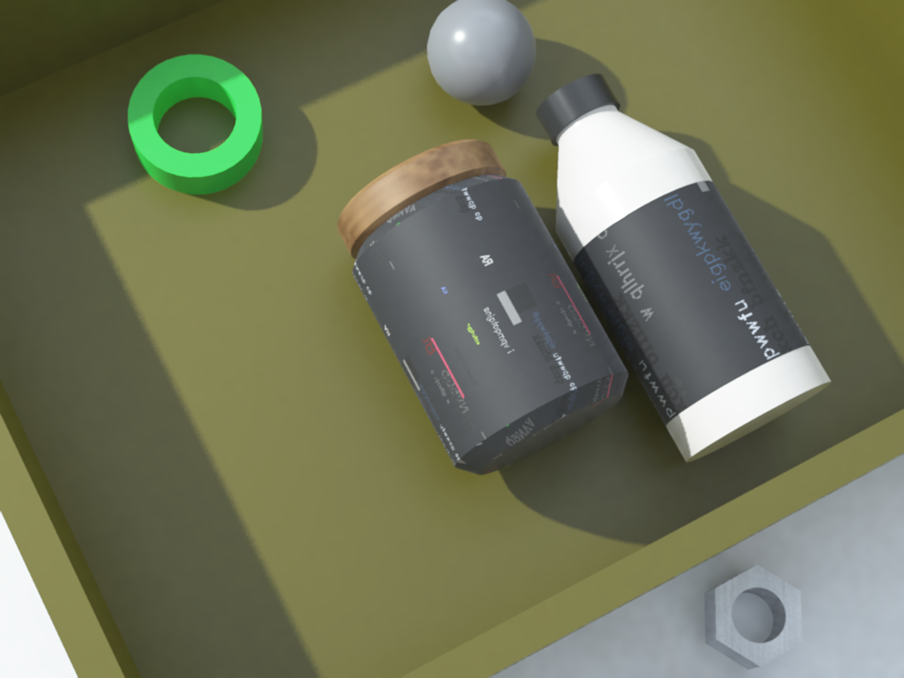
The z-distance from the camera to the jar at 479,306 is 21.7 inches.
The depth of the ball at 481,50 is 23.9 inches.
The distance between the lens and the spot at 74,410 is 23.6 inches.
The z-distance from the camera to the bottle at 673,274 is 22.5 inches.
